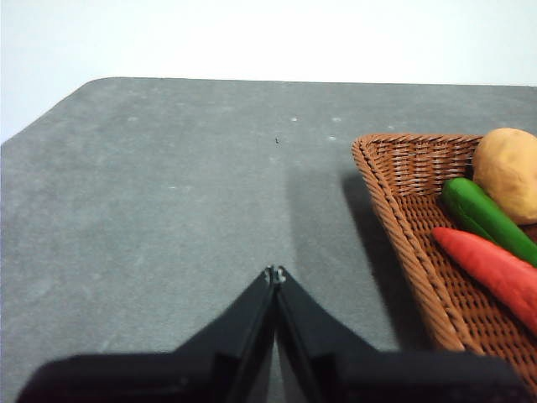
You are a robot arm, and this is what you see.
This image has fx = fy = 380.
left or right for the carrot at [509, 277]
right
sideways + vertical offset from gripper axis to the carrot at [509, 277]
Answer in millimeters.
right: 155 mm, down: 63 mm
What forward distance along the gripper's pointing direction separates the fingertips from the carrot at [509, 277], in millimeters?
104 mm
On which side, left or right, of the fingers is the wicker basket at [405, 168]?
right
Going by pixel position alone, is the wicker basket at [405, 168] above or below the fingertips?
above
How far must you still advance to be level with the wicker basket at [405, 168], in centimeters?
25.5 cm
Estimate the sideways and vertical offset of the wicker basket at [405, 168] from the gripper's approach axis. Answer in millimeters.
right: 131 mm, down: 30 mm
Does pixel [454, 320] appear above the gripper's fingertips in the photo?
no
